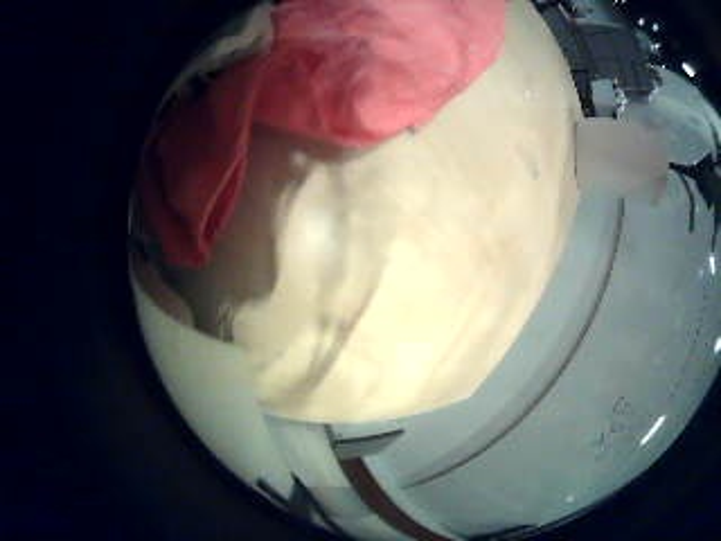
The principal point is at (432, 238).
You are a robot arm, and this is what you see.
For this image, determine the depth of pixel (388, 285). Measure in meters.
Pixel (388, 285) sits about 0.101 m away.
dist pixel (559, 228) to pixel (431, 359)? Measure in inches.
About 12.4 in apart.
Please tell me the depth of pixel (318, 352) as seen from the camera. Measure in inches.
3.2 in from the camera.
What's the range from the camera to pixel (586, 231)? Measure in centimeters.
It's about 65.4 cm away.
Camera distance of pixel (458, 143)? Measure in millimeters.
Looks like 103 mm.
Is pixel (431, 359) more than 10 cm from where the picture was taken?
yes
